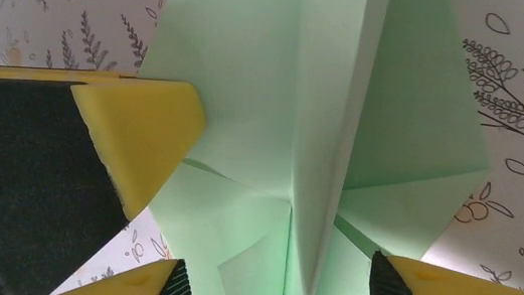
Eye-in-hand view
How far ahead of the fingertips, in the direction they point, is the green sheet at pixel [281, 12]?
5.4 centimeters
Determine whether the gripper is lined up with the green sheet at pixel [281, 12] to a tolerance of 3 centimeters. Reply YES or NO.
NO
